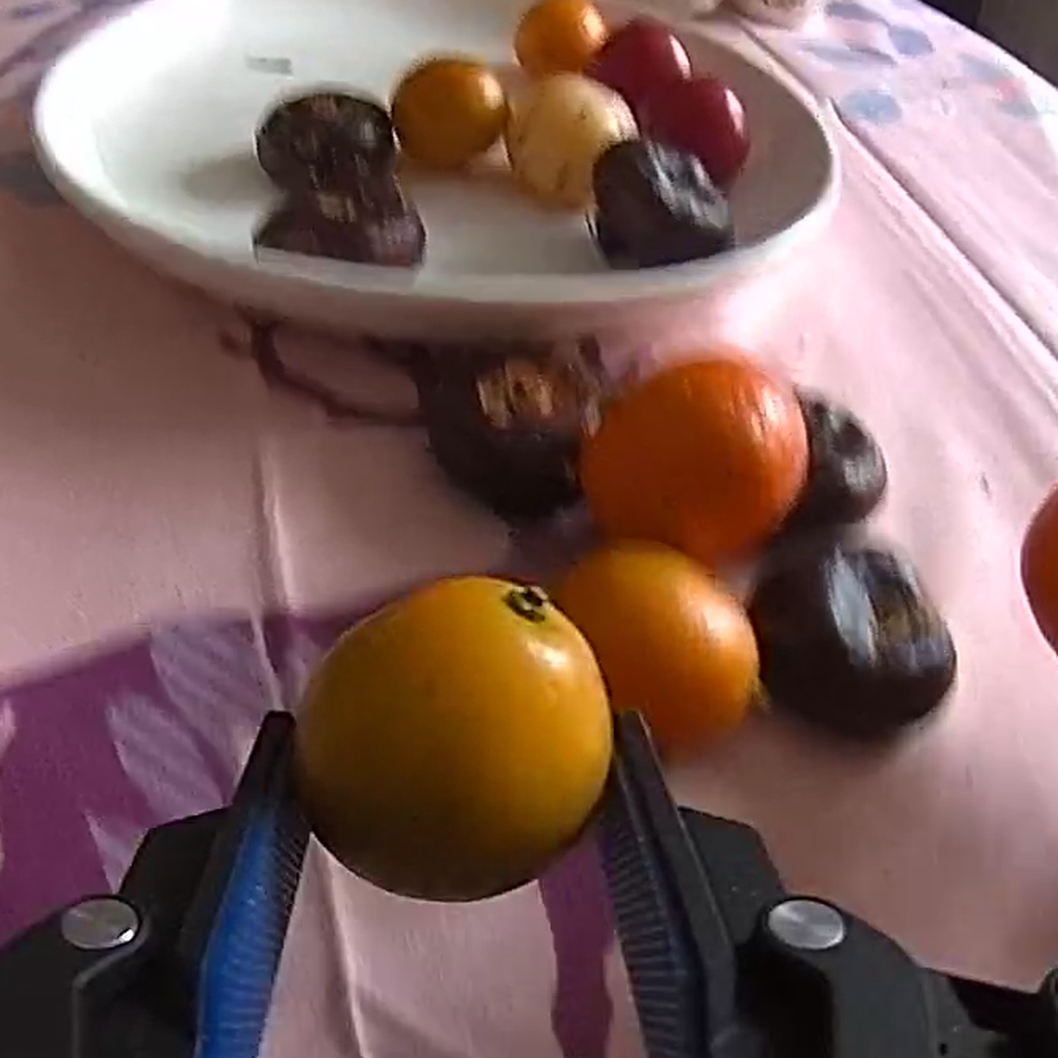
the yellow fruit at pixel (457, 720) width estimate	3.5 cm.
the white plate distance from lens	30.6 cm.
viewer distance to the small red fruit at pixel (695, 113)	28.4 cm.
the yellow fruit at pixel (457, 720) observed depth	9.8 cm.
